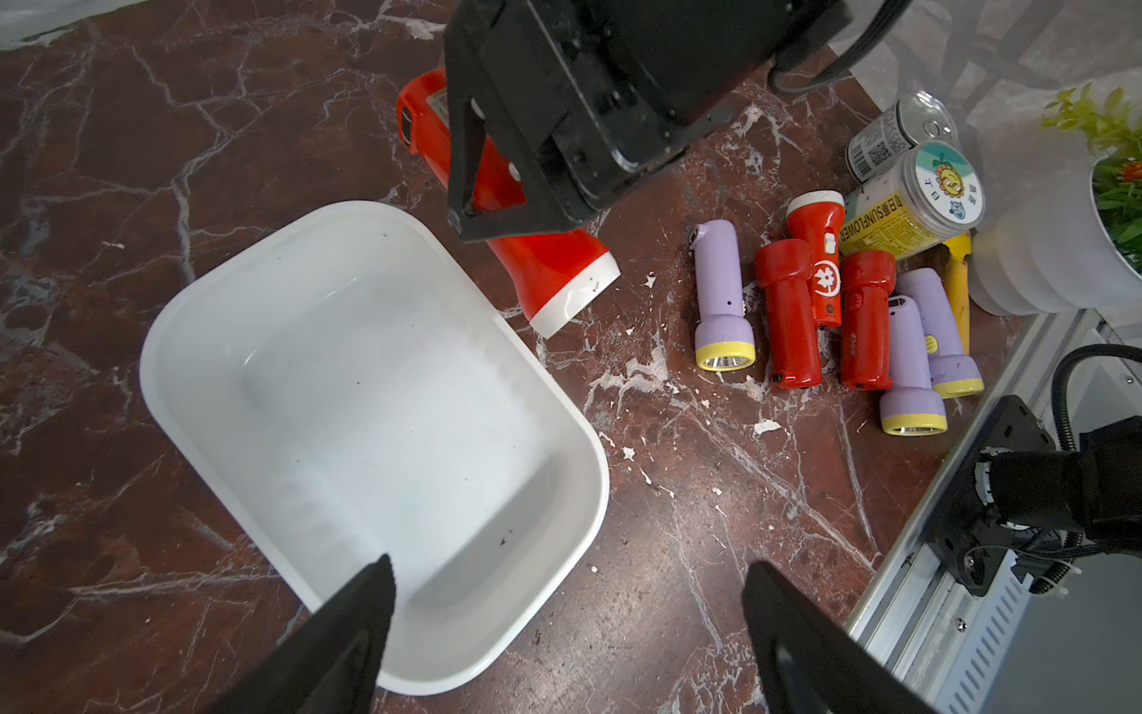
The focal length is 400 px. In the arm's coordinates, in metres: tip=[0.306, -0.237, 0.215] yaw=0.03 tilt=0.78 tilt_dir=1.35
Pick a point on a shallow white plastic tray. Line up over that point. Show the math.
Shallow white plastic tray: at (347, 390)
Spot straight below the gripper: (499, 513)
Gap right in the picture ≈ -0.108 m
Gap up in the picture ≈ 0.076 m
Picture right, in the arm's axes = (cos(yaw), sin(yaw)) = (cos(0.03), sin(0.03)) = (1.000, 0.030)
Picture up, in the arm's axes = (-sin(yaw), cos(yaw)) = (-0.030, 1.000)
Move = gap right × picture right + gap up × picture up = -0.108 × (1.000, 0.030) + 0.076 × (-0.030, 1.000) = (-0.110, 0.073) m
Target = tip + move = (0.306, -0.237) + (-0.110, 0.073) = (0.196, -0.164) m
Distance to move = √((-0.110)² + 0.073²) = 0.132 m
Lined up already (within 0.02 m)? 0.132 ≥ 0.02, so no
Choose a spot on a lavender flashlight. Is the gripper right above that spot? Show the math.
Lavender flashlight: at (723, 335)
Spot straight below the gripper: (499, 513)
Gap right in the picture ≈ 0.167 m
Gap up in the picture ≈ 0.123 m
Picture right, in the arm's axes = (cos(yaw), sin(yaw)) = (cos(0.03), sin(0.03)) = (1.000, 0.030)
Picture up, in the arm's axes = (-sin(yaw), cos(yaw)) = (-0.030, 1.000)
Move = gap right × picture right + gap up × picture up = 0.167 × (1.000, 0.030) + 0.123 × (-0.030, 1.000) = (0.163, 0.128) m
Target = tip + move = (0.306, -0.237) + (0.163, 0.128) = (0.469, -0.109) m
Distance to move = √(0.163² + 0.128²) = 0.207 m
Lined up (within 0.02 m)? 0.207 ≥ 0.02, so no
